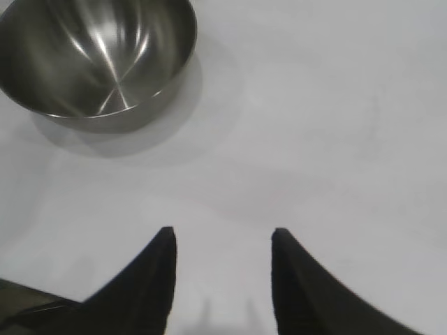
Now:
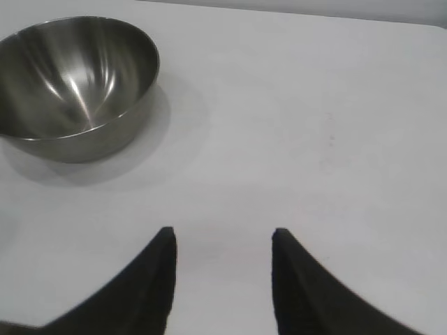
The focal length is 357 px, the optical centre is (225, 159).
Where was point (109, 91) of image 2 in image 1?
[141, 51]
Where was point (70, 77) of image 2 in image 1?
[97, 33]
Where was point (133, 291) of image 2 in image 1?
on the gripper
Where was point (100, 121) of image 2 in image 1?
[128, 86]
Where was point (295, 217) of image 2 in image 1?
[322, 218]
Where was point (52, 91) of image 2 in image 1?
[77, 47]
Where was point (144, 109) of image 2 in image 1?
[176, 85]
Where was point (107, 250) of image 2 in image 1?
[130, 231]
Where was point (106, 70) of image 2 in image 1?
[138, 27]
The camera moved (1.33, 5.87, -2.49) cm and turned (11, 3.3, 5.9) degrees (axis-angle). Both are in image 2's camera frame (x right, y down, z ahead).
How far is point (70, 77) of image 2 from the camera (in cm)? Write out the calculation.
Same point in image 1: (97, 33)
Lens distortion: small
With the camera's turn undone = (97, 33) rotated by (-11, -3.3, -5.9) degrees = (71, 118)
Parallax in y = 118 − 77 = 41 px
Pixels from centre = 118 − 159 = -41 px
Depth = (focal length × move down − pixels from centre × move ahead) / parallax = (357 × 5.87 − (-41) × (-2.49)) / 41 = (2095.59 − 102.09) / 41 = 1993.5 / 41 = 48.6 cm
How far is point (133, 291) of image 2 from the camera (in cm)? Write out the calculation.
Same point in image 1: it moves with the camera, so can't triangulate
Depth ≈ 8.1 cm
